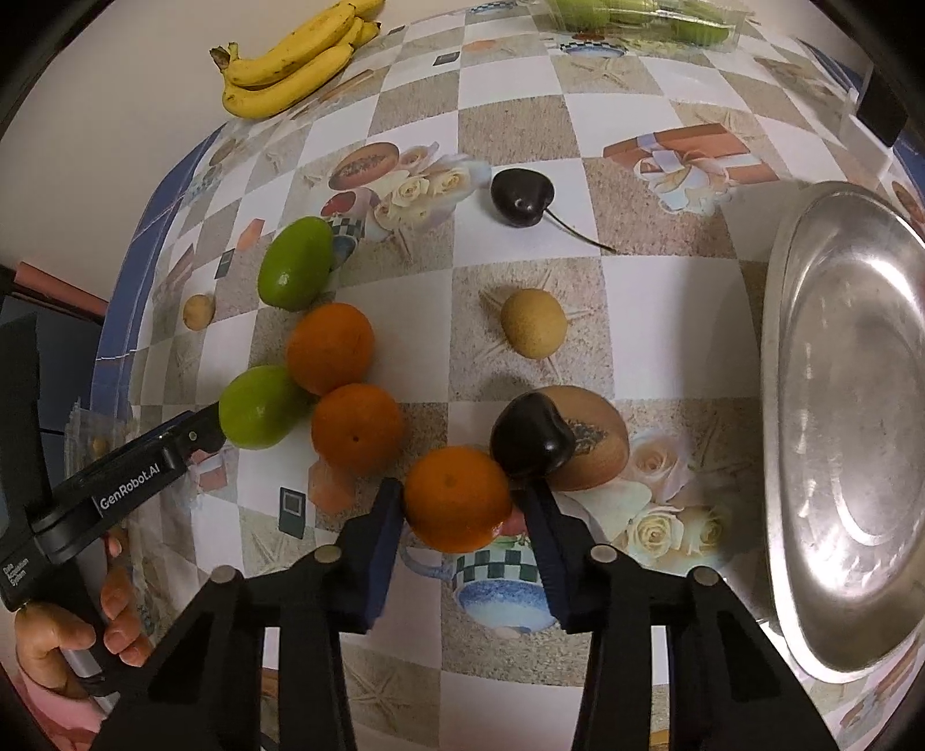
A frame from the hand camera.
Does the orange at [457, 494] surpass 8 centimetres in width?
No

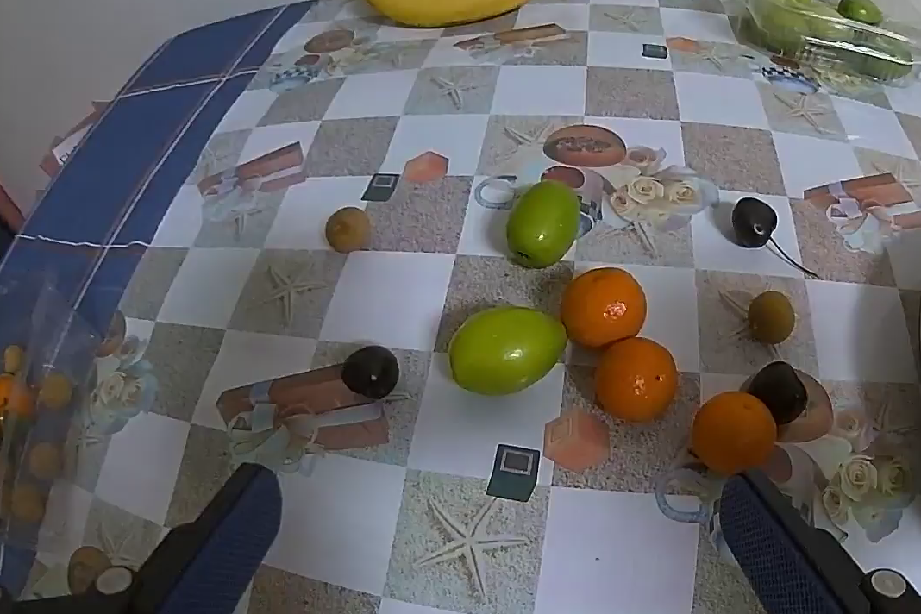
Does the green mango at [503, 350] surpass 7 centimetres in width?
No

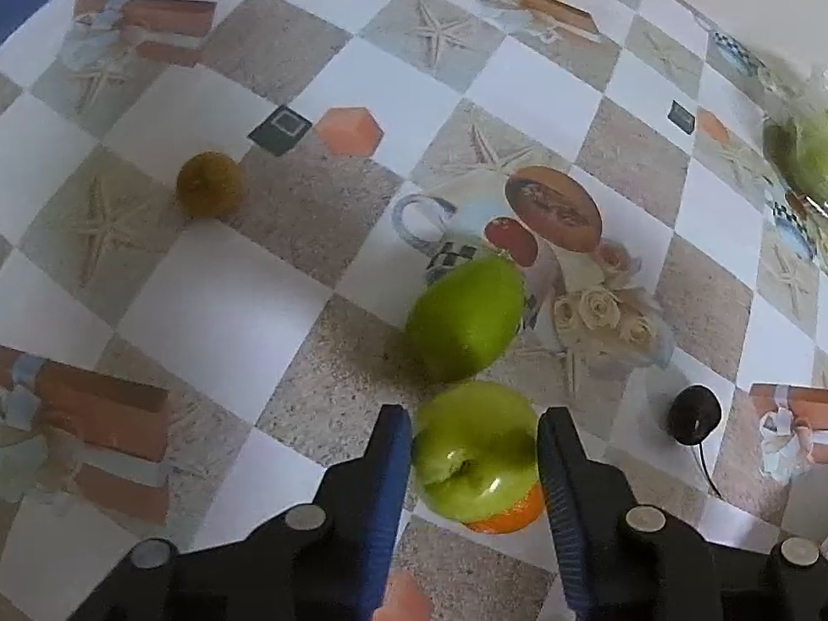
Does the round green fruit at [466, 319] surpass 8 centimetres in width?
No

